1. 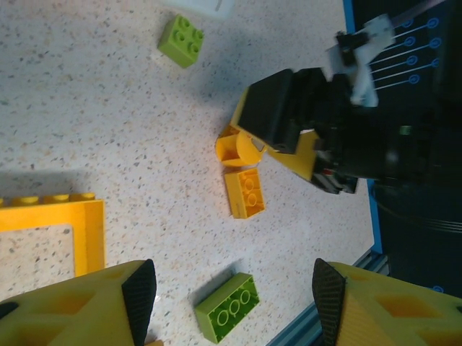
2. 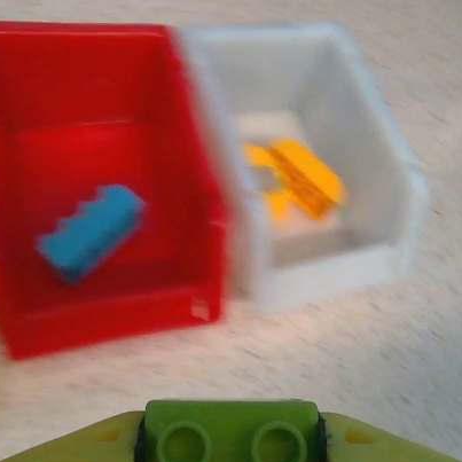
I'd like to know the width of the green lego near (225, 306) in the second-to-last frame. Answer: about 3.9 cm
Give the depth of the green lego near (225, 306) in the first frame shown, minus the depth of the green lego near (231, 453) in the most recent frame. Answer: 18.3 cm
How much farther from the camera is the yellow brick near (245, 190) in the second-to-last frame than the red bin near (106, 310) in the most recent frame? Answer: 5.3 cm
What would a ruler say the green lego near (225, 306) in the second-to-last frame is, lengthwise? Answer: about 7.0 cm
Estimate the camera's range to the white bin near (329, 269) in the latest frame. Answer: about 27.6 cm
